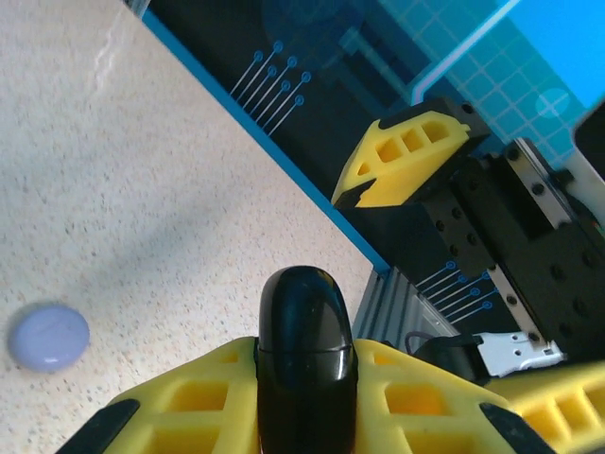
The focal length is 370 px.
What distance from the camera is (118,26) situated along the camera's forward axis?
1.946ft

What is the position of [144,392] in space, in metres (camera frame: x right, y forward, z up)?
(-0.030, 0.069, -0.031)

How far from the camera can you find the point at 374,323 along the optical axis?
1.980 ft

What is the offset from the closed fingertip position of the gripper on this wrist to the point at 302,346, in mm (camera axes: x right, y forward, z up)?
(-1, -20, 10)

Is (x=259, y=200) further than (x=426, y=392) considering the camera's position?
Yes

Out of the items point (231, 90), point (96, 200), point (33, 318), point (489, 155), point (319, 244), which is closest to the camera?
point (489, 155)

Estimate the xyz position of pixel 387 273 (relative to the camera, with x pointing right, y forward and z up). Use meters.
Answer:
(0.170, 0.739, -0.095)

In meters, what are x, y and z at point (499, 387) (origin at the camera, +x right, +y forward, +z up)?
(0.081, 0.150, -0.066)

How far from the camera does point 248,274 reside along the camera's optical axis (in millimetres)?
464

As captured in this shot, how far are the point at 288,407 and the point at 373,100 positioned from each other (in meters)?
0.64

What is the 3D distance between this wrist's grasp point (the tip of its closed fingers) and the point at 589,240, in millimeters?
129

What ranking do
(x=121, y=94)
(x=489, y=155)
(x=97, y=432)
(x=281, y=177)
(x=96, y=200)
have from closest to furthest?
(x=97, y=432) < (x=489, y=155) < (x=96, y=200) < (x=121, y=94) < (x=281, y=177)

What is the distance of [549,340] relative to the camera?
17.4 cm

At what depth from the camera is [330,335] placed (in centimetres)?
7.5

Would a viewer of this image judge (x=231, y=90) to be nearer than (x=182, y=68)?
No

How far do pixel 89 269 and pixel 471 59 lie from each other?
0.59m

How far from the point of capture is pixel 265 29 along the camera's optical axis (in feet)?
2.15

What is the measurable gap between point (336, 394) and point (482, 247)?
0.478ft

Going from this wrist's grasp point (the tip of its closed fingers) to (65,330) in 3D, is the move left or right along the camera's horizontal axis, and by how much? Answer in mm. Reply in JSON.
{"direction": "left", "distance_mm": 179}

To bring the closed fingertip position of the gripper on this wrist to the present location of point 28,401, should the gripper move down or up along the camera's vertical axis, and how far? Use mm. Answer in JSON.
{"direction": "down", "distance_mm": 87}

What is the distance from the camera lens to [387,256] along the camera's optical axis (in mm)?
751

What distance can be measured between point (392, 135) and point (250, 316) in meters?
0.32

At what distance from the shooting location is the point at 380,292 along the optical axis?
68.4 centimetres

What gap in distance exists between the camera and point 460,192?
0.20 m

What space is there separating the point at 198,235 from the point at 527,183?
1.190 feet

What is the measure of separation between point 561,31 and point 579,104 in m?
0.11

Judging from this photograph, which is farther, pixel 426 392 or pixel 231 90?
pixel 231 90
